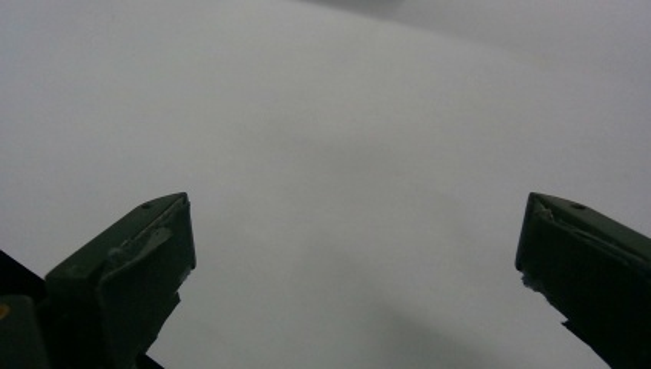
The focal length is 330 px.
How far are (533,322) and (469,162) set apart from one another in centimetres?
8.4

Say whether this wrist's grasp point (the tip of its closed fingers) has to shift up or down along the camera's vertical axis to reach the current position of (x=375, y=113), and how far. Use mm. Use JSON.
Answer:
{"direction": "up", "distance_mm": 51}

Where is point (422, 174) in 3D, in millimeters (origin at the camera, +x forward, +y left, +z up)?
(182, -53, 5)

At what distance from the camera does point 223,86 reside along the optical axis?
0.742 feet

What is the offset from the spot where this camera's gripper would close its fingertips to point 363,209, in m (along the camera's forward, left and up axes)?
(0.059, -0.011, -0.007)

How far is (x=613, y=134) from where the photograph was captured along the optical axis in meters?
0.193

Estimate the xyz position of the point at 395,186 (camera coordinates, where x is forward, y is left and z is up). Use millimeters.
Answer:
(178, -38, -1)

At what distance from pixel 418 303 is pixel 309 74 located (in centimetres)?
16.1

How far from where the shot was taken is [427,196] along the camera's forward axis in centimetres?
17.5

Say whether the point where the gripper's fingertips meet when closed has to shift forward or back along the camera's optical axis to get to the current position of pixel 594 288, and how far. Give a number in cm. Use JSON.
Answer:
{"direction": "back", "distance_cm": 4.5}

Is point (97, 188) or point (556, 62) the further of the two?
point (556, 62)

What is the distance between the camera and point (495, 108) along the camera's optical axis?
207 millimetres

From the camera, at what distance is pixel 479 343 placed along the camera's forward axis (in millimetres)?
136

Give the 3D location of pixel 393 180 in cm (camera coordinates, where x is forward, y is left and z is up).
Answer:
(18.0, -3.7, 0.2)

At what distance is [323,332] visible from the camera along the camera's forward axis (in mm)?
139

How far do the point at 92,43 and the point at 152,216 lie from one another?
258mm

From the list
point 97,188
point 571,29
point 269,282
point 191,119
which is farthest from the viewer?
point 571,29

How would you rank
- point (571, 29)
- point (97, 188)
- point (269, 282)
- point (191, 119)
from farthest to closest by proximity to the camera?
1. point (571, 29)
2. point (191, 119)
3. point (97, 188)
4. point (269, 282)

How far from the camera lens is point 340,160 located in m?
0.189

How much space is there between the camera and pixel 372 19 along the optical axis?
0.261m

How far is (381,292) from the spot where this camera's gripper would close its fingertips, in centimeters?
5.7

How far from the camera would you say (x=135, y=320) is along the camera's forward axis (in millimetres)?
64

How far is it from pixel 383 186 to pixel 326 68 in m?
0.103

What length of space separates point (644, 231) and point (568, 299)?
132 mm

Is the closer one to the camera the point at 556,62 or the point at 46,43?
the point at 556,62

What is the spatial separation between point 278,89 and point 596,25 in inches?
9.67

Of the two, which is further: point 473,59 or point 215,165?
point 473,59
